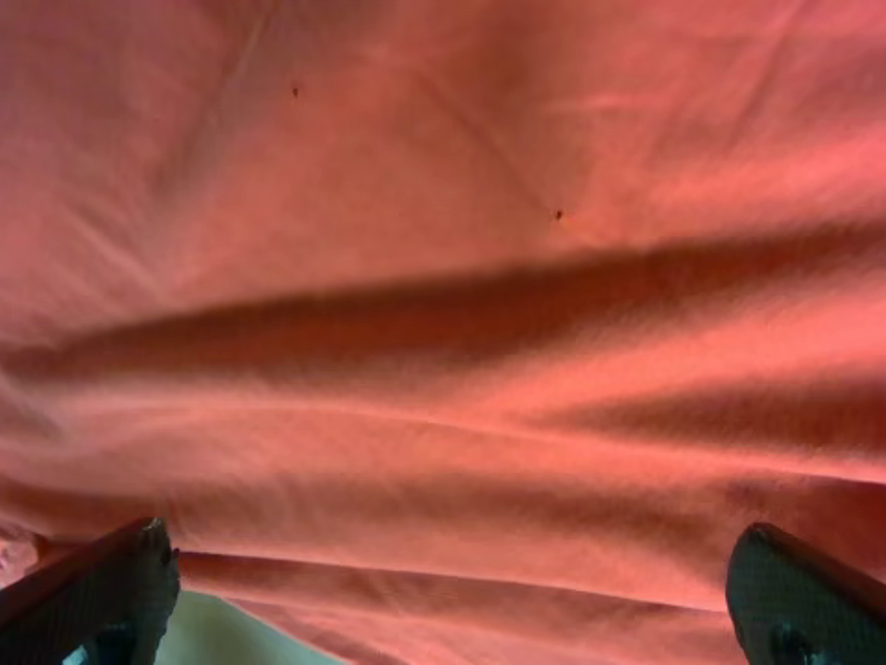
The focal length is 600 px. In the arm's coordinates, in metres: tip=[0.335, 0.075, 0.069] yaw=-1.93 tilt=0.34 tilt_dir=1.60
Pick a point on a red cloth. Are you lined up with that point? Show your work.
Red cloth: at (464, 294)
Where the gripper would land: (547, 315)
Offset right in the picture ≈ -0.022 m
Offset up in the picture ≈ 0.002 m
Picture right, in the arm's axes = (cos(yaw), sin(yaw)) = (cos(-1.93), sin(-1.93)) = (-0.352, -0.936)
Picture up, in the arm's axes = (-sin(yaw), cos(yaw)) = (0.936, -0.352)
Move = offset right * picture right + offset up * picture up = -0.022 * (-0.352, -0.936) + 0.002 * (0.936, -0.352) = (0.010, 0.020) m
New position = tip + move = (0.335, 0.075) + (0.010, 0.020) = (0.345, 0.095) m
Distance to move = sqrt(0.010^2 + 0.020^2) = 0.022 m
Lined up (within 0.02 m)? 0.022 >= 0.02, so no
